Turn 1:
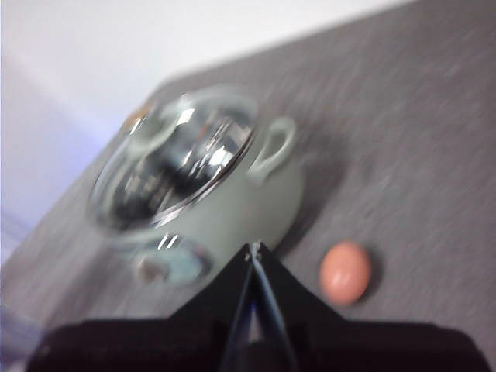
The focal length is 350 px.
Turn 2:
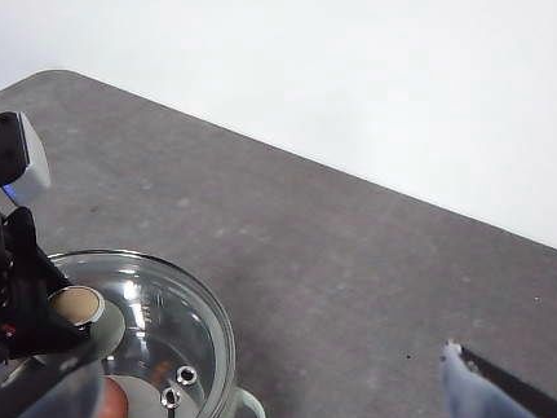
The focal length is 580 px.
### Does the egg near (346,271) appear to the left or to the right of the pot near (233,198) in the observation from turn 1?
Right.

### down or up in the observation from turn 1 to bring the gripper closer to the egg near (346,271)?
Down.

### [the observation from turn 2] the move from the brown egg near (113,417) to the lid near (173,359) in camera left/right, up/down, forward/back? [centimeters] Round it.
Right 4 centimeters; up 4 centimeters; forward 6 centimeters.

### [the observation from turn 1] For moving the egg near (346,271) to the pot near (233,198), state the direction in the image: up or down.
Up.

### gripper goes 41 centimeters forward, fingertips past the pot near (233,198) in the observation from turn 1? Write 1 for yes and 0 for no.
1

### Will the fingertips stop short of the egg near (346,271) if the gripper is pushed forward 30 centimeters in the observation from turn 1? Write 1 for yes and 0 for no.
0

